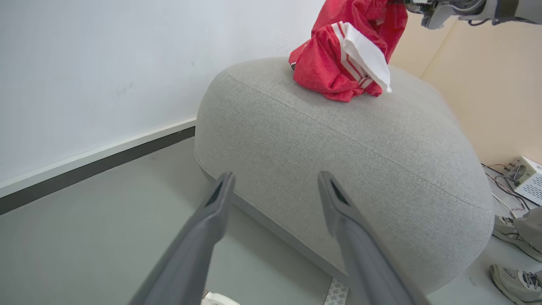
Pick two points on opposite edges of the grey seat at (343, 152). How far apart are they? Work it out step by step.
Real span ≈ 51.2 cm
Edge pixels: (229, 67), (479, 253)
Apparent span = √((479 − 229)² + (253 − 67)²) = 312 px
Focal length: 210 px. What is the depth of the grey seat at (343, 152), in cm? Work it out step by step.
Distance from the camera = focal length × real span / apparent span = 210 × 51.2 / 312 = 34.5 cm
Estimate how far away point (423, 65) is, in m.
1.251
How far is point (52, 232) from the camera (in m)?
0.378
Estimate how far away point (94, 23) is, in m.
0.355
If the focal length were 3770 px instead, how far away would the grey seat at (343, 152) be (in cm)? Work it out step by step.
Distance from the camera = focal length × real span / apparent span = 3770 × 51.2 / 312 = 618.7 cm
